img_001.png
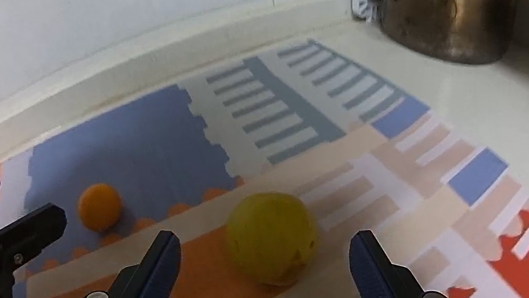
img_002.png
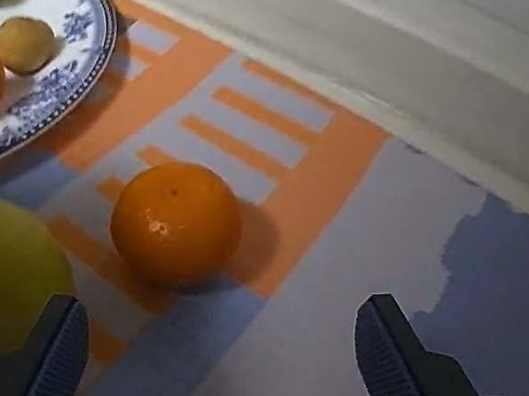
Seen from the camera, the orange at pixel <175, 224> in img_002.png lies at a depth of 157 mm.
